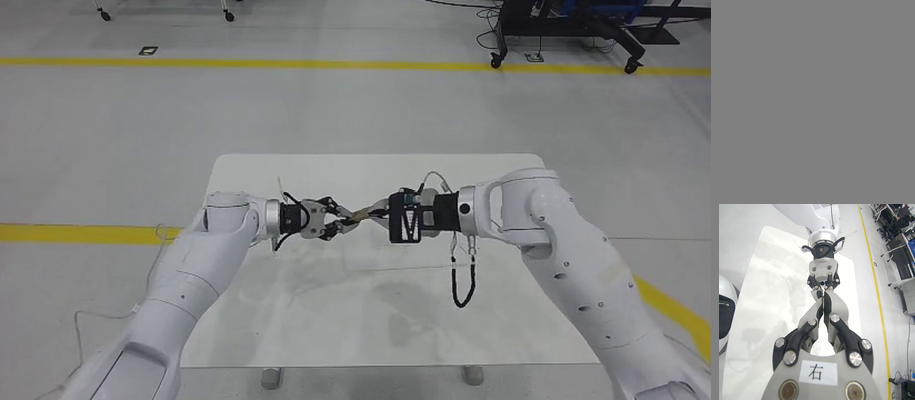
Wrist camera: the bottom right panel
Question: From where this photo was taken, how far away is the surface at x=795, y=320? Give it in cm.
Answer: 38.0 cm.

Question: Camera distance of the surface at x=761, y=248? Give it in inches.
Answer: 15.3 in.

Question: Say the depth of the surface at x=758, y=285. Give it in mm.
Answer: 354 mm.

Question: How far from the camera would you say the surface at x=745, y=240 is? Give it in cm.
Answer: 104.3 cm.

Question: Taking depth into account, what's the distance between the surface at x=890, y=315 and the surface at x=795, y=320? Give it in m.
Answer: 2.434 m.

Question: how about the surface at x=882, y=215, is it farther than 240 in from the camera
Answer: No.

